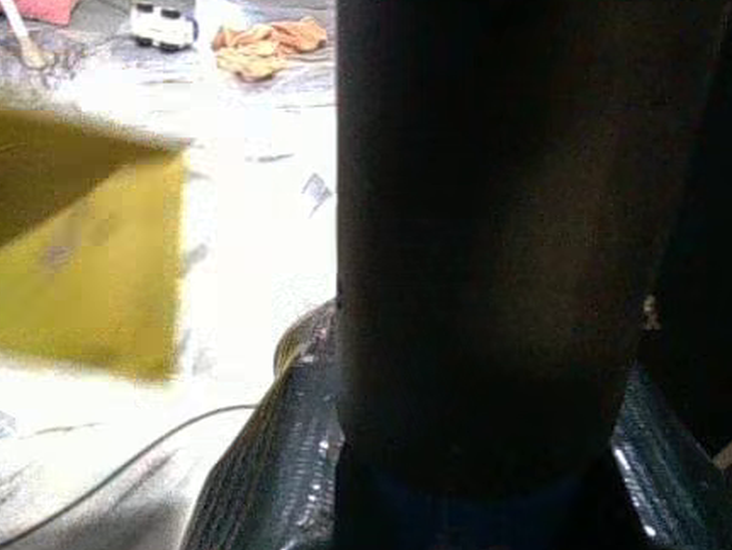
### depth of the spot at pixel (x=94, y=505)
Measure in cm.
94.2 cm

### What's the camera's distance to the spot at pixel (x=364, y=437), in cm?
6.1 cm

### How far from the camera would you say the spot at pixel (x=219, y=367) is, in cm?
115.3 cm

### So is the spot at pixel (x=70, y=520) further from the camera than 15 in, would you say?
Yep

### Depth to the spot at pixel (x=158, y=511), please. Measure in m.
0.940 m

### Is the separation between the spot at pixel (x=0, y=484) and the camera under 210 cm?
Yep

